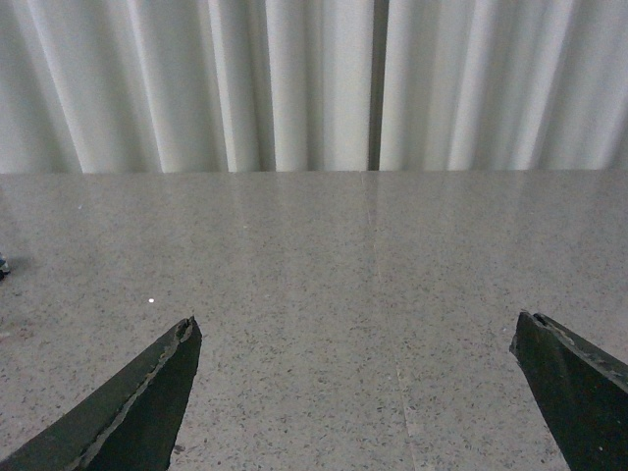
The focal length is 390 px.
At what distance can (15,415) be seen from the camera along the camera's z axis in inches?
10.14

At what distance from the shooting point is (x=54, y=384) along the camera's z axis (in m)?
0.28

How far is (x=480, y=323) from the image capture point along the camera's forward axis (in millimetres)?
330

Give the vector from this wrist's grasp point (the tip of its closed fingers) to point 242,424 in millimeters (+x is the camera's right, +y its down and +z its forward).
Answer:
(-54, 97, 151)

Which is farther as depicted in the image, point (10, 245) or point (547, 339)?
point (10, 245)

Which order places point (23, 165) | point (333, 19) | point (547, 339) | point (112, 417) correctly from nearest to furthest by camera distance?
point (112, 417) < point (547, 339) < point (333, 19) < point (23, 165)

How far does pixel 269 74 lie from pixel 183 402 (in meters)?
0.60

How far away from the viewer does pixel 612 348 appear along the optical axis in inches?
12.01

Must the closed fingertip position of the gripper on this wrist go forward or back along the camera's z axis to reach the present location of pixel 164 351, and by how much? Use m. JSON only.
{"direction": "back", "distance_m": 0.018}

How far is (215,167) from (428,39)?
0.41 metres

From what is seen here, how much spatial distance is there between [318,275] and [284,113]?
0.34m

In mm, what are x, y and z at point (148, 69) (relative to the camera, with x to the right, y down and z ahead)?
(-250, -258, 585)

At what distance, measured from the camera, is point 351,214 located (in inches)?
20.16

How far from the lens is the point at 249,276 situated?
0.39 m

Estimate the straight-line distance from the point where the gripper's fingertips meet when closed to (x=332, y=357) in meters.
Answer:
0.21

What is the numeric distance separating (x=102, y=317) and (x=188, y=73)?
437 mm

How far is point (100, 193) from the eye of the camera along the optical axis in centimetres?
58.3

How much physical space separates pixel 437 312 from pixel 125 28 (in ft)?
1.96

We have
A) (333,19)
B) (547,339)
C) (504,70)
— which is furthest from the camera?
(504,70)

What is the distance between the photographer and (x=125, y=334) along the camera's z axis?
0.32m

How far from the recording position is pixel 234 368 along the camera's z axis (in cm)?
29.1

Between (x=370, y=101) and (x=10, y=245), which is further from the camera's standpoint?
(x=370, y=101)

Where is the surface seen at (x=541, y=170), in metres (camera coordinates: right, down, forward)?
(0.383, -0.118, 0.655)

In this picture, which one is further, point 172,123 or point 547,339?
point 172,123

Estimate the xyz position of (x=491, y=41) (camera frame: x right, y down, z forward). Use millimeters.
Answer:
(263, -295, 576)

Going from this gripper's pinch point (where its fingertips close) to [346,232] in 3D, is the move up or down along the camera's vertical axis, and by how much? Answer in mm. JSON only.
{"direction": "up", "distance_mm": 32}

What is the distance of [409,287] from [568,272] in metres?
0.17
